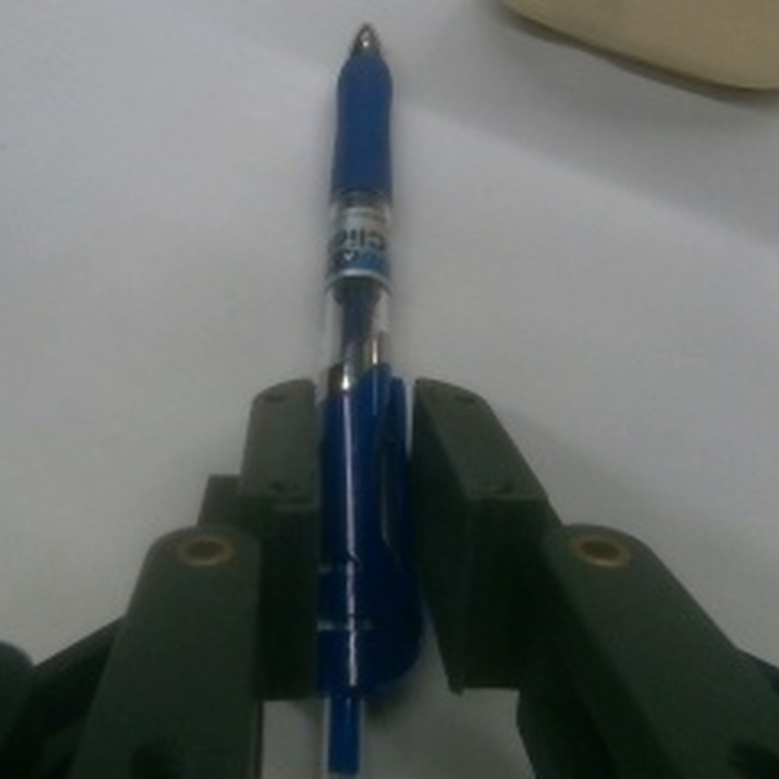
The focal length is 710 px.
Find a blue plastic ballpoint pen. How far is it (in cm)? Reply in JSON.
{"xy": [371, 608], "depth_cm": 8.2}
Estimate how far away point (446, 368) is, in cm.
12.2
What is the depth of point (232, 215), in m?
0.142
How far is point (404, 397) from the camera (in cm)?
9.6
